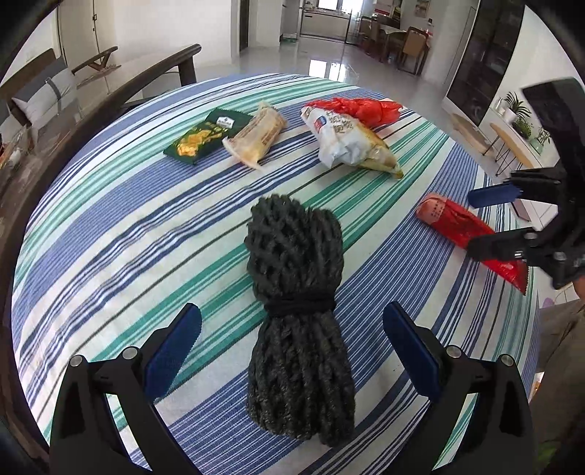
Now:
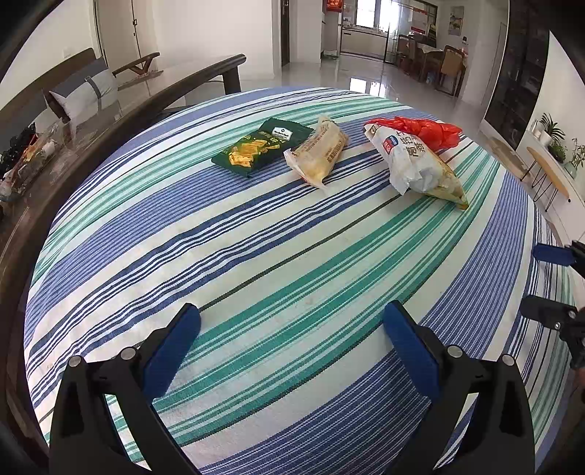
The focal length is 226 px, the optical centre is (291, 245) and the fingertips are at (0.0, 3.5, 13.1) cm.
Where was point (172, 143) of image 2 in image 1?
[129, 139]
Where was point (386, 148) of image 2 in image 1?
[316, 127]
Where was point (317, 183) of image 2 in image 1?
[253, 164]
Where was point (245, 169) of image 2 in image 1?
[191, 158]
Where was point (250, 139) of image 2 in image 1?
[196, 130]
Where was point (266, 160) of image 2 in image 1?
[210, 148]
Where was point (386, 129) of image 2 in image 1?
[318, 110]
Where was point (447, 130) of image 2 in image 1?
[386, 107]
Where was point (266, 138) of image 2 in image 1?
[210, 128]
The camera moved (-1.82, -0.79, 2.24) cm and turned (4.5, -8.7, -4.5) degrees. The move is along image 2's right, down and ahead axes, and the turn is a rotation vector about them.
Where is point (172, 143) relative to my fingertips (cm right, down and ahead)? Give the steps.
In image 1: (129, 139)
Lens distortion: too large to triangulate
Estimated depth ~ 22.5 cm
Right of the camera ~ -14.5 cm
Down from the camera ~ -12.4 cm
From the fingertips = (right, down, depth) - fingertips = (-14.5, -12.4, 22.5) - (0.0, 3.5, 13.1) = (-14.5, -15.9, 9.4) cm
Between the fingers? no
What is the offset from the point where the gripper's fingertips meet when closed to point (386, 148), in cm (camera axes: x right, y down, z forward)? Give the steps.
In image 1: (316, 127)
Lens distortion: too large to triangulate
Estimated depth ~ 15.3 cm
Right of the camera ~ 7.4 cm
Down from the camera ~ -7.6 cm
From the fingertips = (right, down, depth) - fingertips = (7.4, -7.6, 15.3) - (0.0, 3.5, 13.1) = (7.4, -11.1, 2.2) cm
Between the fingers? no
